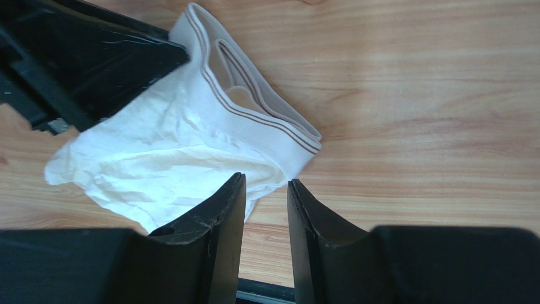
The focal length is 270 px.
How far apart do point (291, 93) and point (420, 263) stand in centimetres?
18.7

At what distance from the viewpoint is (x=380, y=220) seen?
0.218 meters

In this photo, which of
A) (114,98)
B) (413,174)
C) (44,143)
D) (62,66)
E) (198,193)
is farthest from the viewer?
(44,143)

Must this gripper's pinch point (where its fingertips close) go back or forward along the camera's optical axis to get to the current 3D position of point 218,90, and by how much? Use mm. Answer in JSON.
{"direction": "forward", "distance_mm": 40}

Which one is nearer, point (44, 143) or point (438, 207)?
point (438, 207)

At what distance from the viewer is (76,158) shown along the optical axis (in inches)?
10.64

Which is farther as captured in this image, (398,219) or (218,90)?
(398,219)

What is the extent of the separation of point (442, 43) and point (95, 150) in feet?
0.966

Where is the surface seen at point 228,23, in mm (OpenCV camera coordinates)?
(-29, -97, 208)

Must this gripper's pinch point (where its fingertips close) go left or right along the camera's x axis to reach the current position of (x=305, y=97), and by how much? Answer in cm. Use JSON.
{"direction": "right", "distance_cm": 3.0}

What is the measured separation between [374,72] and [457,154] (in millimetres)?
80

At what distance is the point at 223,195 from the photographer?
4.36 inches

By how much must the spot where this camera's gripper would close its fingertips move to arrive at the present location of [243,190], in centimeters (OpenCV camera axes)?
(-1.1, 0.2, -1.3)

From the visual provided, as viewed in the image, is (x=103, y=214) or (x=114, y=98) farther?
(x=103, y=214)

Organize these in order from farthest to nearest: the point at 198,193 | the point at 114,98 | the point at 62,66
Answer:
the point at 198,193, the point at 114,98, the point at 62,66

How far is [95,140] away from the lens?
0.251 m

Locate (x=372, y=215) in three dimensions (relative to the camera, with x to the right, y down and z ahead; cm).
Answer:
(8.5, 5.2, 21.8)

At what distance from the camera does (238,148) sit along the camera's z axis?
0.214 m

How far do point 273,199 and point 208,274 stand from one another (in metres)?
0.182

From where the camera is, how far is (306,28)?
7.55 inches

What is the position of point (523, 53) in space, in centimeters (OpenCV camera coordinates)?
(15.2, -5.8, 16.0)

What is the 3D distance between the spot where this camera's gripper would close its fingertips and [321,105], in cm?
8.6

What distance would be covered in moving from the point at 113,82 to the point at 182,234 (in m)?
0.141

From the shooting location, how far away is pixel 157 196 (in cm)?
26.0

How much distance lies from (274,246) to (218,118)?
0.137m

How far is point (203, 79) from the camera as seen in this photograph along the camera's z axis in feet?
0.630

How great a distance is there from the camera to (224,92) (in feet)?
0.616
